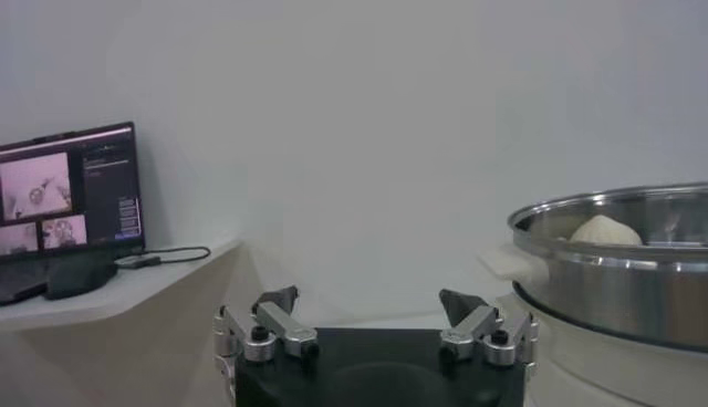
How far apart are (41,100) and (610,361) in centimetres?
105.3

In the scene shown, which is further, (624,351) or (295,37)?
(295,37)

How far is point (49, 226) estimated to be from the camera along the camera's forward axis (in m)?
0.73

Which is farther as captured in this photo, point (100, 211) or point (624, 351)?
point (100, 211)

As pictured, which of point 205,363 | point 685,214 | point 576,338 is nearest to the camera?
point 576,338

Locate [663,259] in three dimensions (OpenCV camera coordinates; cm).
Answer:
(22.0, 3.9, 25.8)

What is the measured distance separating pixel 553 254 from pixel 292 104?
1.745 ft

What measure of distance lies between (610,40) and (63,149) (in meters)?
1.05

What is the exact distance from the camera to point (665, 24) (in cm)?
59.9

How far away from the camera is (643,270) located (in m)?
0.27

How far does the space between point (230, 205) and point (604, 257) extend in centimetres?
63.5

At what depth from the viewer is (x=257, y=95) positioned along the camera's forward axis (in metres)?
0.70

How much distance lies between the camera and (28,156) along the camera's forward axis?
745 millimetres

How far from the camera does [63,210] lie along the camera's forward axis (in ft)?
2.40

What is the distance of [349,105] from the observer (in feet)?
2.23

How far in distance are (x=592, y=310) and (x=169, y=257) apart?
1.960 ft

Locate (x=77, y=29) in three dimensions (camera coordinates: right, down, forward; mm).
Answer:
(-568, -359, 736)

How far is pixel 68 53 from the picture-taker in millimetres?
744

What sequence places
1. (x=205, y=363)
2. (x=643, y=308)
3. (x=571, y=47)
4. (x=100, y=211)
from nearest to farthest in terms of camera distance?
(x=643, y=308) → (x=571, y=47) → (x=100, y=211) → (x=205, y=363)

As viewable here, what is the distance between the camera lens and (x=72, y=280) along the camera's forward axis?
464 mm

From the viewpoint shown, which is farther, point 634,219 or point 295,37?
point 295,37

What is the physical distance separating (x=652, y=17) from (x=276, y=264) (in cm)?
79.6

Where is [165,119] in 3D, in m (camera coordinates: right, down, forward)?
(-0.385, -0.171, 0.731)
